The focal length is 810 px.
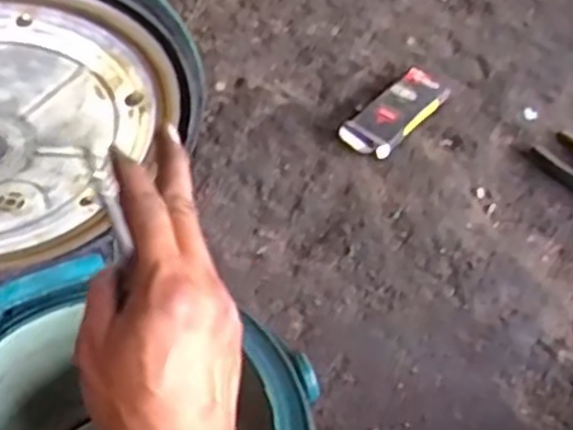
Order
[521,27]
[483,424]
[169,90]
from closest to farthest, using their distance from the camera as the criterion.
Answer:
[169,90] < [483,424] < [521,27]

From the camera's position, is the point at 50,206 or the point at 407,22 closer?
the point at 50,206

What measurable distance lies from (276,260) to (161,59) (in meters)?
0.42

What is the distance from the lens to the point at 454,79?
0.99 m

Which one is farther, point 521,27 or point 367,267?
point 521,27

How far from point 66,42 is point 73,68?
0.060 ft

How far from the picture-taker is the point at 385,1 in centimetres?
108.4

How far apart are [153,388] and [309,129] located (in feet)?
1.99

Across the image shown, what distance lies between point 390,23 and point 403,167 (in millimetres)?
239

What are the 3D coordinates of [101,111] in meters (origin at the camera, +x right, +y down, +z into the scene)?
(-0.110, -0.061, 0.477)

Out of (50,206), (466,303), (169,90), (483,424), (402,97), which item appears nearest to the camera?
(169,90)

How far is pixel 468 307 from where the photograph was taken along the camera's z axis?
809mm

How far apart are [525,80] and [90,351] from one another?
29.44 inches

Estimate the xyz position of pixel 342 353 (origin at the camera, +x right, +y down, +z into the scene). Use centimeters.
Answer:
(5.3, 13.1, 77.5)

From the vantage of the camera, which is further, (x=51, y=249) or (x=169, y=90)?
(x=51, y=249)

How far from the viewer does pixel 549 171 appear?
0.92 meters

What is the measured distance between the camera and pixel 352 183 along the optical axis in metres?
0.90

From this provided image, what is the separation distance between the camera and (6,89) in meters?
0.43

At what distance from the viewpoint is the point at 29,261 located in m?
0.56

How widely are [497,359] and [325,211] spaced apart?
23.6 centimetres

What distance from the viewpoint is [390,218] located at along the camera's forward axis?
875mm

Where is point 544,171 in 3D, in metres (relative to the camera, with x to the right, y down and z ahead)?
(0.284, -0.048, 0.917)

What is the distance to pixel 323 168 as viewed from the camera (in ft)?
3.00
